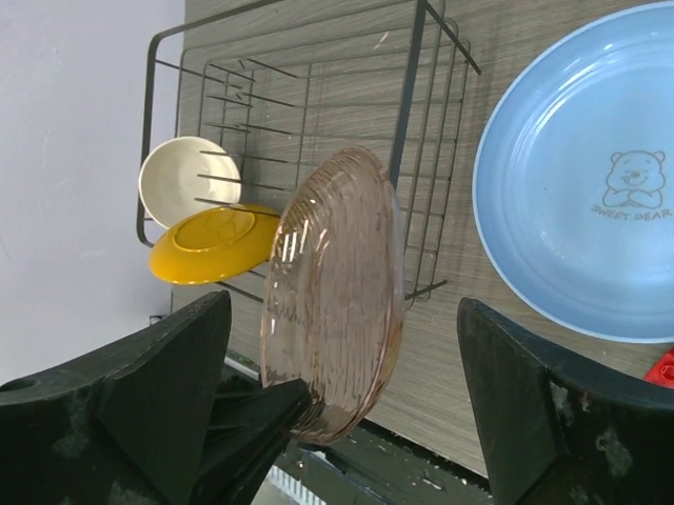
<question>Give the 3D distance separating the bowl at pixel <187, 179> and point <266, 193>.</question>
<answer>9.7 centimetres</answer>
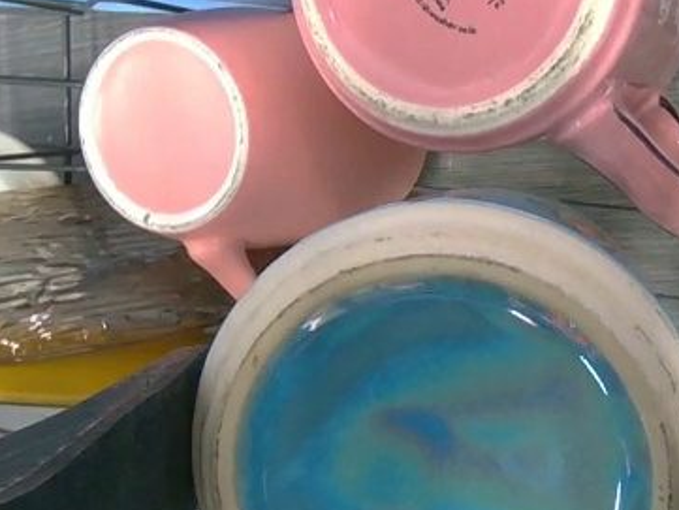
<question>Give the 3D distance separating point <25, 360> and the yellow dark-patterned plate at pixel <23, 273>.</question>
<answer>2.9 centimetres</answer>
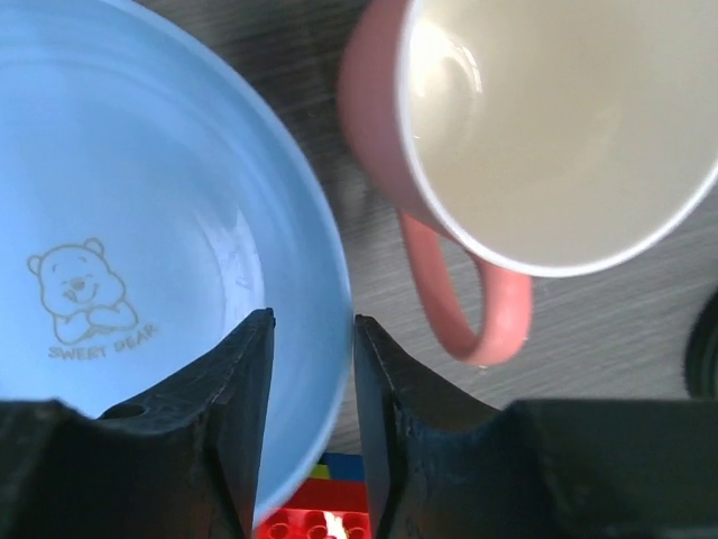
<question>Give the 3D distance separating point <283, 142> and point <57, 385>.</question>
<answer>13.2 centimetres</answer>
